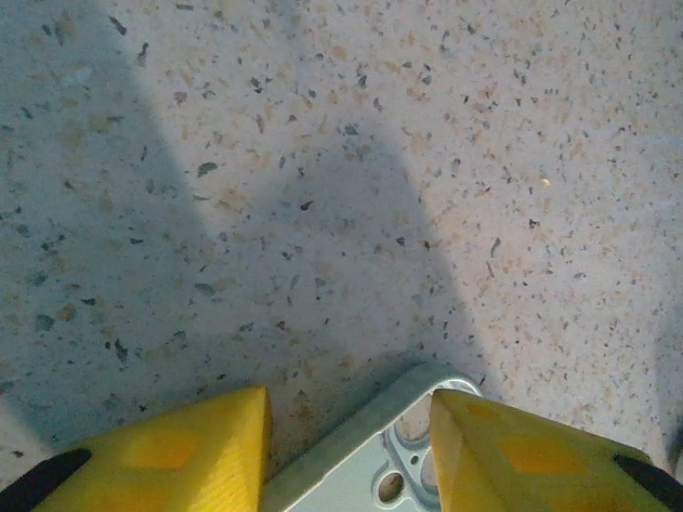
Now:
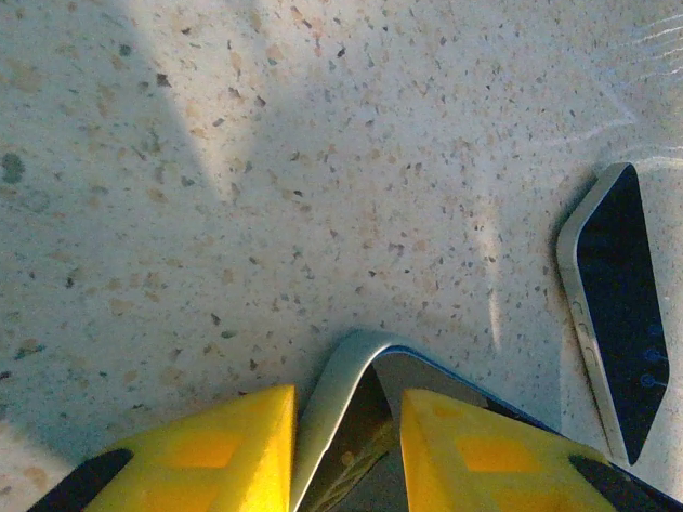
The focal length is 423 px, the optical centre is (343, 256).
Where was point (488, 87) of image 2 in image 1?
[606, 344]
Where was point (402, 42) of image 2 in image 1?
[530, 346]
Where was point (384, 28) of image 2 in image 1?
[516, 342]
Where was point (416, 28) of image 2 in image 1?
[542, 328]
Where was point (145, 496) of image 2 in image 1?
on the gripper
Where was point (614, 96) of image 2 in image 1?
out of view
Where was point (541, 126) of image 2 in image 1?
[657, 354]
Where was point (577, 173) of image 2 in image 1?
out of view
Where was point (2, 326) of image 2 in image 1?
out of view
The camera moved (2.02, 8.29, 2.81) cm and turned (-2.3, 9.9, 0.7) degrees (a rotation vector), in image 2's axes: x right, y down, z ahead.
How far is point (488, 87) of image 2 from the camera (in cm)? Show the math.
In image 1: (606, 344)
Lens distortion: small
Corrected for the turn = (606, 344) rotated by (2.3, -9.9, -0.7) degrees = (513, 317)
Shift in y = 317 − 87 = 230 px
Pixels from centre = 317 − 256 = 61 px
Depth = (focal length × move down − pixels from centre × move ahead) / shift = (423 × 8.29 − 61 × 2.81) / 230 = (3506.67 − 171.41) / 230 = 3335.26 / 230 = 14.5 cm
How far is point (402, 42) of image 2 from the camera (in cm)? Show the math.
In image 1: (530, 346)
Lens distortion: small
Corrected for the turn = (530, 346) rotated by (2.3, -9.9, -0.7) degrees = (448, 322)
Shift in y = 322 − 42 = 280 px
Pixels from centre = 322 − 256 = 66 px
Depth = (focal length × move down − pixels from centre × move ahead) / shift = (423 × 8.29 − 66 × 2.81) / 280 = (3506.67 − 185.46) / 280 = 3321.21 / 280 = 11.9 cm
